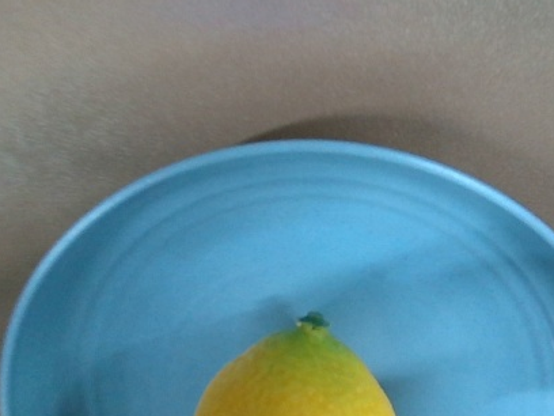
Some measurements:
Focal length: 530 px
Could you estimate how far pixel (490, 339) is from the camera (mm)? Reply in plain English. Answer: The camera is 164 mm from pixel (490, 339).
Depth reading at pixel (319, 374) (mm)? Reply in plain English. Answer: 135 mm, roughly.
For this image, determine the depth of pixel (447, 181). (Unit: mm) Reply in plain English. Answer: Looks like 147 mm.
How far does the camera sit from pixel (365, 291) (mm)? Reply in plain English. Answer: Its depth is about 168 mm.
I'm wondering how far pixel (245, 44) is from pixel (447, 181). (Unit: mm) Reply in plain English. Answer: About 72 mm, straight-line.
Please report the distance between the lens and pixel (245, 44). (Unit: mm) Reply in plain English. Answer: I'd say 161 mm.
